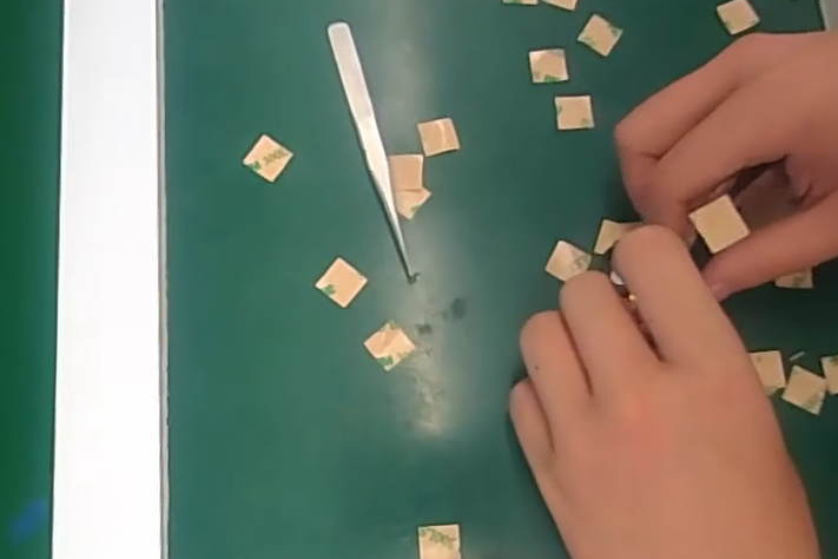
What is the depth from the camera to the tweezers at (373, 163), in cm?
31.3
